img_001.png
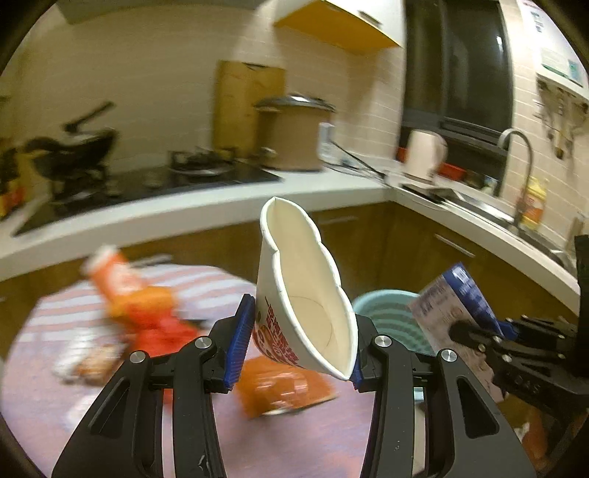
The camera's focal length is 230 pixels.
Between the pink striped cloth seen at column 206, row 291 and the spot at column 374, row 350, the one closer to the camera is the spot at column 374, row 350.
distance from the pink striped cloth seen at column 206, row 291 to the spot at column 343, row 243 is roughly 45.3cm
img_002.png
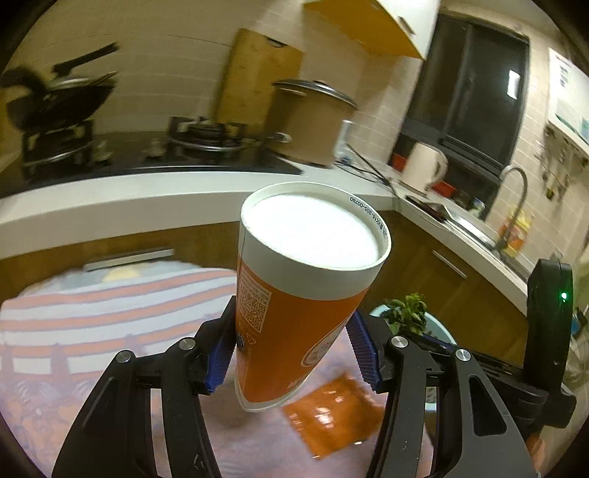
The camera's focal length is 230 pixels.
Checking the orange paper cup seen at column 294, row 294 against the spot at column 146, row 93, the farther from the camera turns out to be the spot at column 146, row 93.
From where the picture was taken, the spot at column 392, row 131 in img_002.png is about 110.5cm away.
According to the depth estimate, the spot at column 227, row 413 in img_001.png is 17.7cm from the camera.
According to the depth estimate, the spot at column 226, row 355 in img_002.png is 8.7cm from the camera.
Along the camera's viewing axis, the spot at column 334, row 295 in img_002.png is 6.2cm out.
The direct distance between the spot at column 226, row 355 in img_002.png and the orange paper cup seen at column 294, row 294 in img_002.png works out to 5.2cm.
